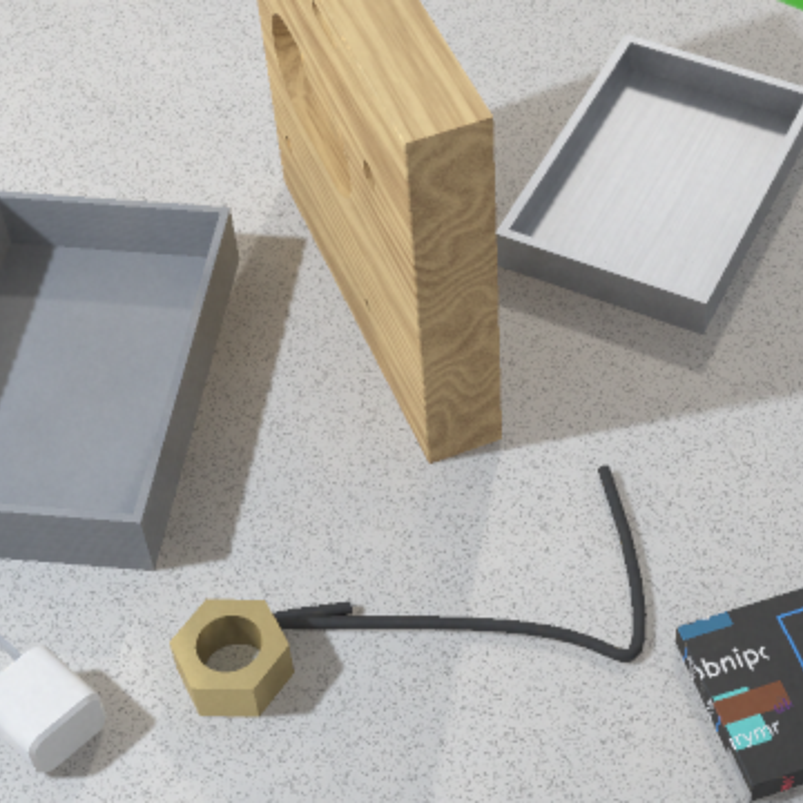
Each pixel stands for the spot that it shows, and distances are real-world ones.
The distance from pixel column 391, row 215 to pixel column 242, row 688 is 150 millimetres.
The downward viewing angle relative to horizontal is 51°.
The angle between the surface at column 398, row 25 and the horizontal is 0°.
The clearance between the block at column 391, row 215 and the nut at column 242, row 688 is 82 millimetres.
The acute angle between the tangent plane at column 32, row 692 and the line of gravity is 90°.
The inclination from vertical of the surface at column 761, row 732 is 90°.
